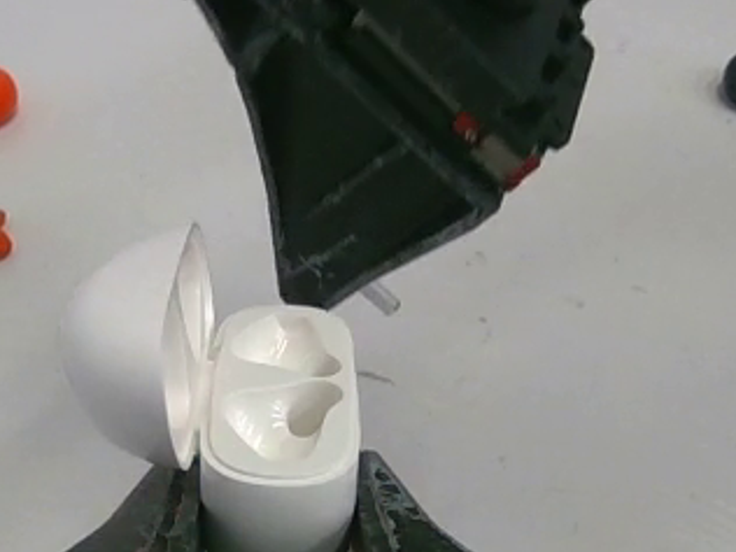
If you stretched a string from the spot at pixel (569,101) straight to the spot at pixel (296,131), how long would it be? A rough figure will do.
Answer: roughly 6 centimetres
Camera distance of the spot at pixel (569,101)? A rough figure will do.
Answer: 21 centimetres or so.
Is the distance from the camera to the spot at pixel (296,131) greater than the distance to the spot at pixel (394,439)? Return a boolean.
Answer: False
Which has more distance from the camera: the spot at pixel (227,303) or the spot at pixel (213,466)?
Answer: I'd go with the spot at pixel (227,303).
